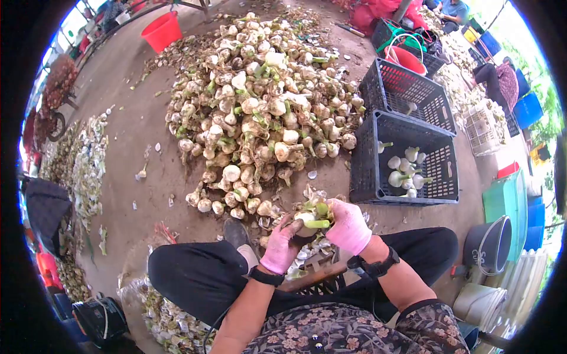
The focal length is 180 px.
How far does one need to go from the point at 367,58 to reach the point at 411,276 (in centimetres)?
115.2

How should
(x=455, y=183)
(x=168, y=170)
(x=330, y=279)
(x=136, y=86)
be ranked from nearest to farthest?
1. (x=330, y=279)
2. (x=455, y=183)
3. (x=168, y=170)
4. (x=136, y=86)

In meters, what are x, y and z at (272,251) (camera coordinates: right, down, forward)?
(-0.040, 0.145, 0.319)

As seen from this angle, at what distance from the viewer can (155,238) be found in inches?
23.15

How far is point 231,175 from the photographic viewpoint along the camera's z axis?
0.612 m

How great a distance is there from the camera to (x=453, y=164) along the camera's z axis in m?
0.545

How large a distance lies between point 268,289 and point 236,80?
63.1 centimetres

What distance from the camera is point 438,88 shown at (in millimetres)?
642

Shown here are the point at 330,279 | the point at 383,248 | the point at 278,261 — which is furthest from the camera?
the point at 330,279

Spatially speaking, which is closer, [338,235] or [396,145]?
[338,235]

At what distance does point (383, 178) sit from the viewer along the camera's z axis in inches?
28.07

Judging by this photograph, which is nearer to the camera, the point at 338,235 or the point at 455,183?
the point at 338,235

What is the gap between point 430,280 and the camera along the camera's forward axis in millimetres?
316

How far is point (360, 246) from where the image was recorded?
297mm

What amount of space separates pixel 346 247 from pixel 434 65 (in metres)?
1.276

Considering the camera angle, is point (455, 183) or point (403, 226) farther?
point (403, 226)

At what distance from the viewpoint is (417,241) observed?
36.5 centimetres

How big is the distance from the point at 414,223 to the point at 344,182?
1.376ft

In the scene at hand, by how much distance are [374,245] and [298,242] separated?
6.15 inches

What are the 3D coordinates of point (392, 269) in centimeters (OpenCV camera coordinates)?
(18.5, 17.8, 26.9)

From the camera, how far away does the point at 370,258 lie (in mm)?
289

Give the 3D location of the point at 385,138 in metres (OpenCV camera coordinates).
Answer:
(0.392, -0.154, 0.696)

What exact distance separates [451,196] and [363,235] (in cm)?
57.1
